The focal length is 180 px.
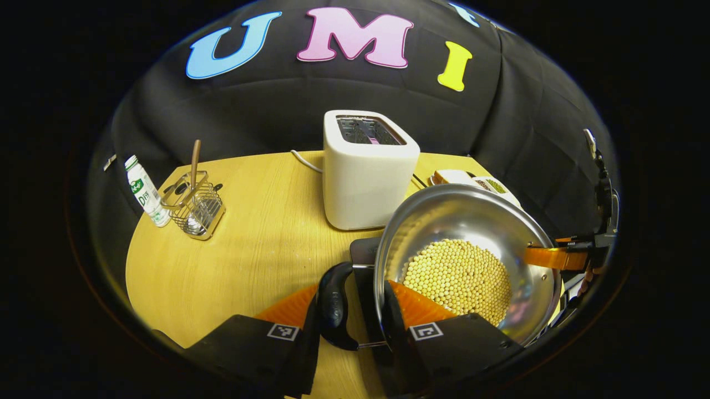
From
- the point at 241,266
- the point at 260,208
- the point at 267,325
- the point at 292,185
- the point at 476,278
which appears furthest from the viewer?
the point at 292,185

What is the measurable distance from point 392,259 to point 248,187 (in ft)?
1.210

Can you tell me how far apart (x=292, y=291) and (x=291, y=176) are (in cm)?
30.4

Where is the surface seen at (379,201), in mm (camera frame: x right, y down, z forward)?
(30, -2, 257)

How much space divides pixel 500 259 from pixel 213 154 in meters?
0.868

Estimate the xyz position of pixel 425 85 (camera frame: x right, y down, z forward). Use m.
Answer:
(0.246, -0.494, 0.486)

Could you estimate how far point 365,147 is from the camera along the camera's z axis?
19.8 centimetres

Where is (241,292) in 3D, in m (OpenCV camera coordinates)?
(-0.175, 0.150, 0.191)

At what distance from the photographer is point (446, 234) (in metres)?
0.225

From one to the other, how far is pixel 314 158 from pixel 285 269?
0.361 metres

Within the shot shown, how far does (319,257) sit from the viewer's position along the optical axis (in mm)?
262

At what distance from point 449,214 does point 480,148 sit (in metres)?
0.851

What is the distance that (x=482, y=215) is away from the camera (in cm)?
21.8

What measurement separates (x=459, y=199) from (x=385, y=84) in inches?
20.58

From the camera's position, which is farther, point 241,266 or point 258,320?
point 241,266

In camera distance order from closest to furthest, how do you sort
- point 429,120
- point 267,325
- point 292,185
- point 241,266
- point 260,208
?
point 267,325
point 241,266
point 260,208
point 292,185
point 429,120

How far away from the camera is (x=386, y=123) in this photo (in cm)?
28.2

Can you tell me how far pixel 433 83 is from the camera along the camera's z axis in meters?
0.481

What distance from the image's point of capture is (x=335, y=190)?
0.239 meters

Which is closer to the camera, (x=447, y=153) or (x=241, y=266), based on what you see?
(x=241, y=266)

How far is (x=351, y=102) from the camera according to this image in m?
0.509

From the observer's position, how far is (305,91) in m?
0.442

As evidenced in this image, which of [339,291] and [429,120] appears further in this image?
[429,120]
